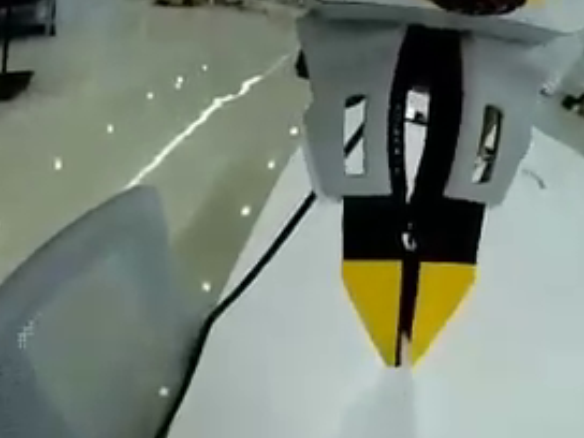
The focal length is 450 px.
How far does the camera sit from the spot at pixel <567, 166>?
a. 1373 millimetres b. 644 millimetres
a
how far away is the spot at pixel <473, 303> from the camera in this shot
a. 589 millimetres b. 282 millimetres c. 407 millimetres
a
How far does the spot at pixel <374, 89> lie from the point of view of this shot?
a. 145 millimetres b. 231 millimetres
a
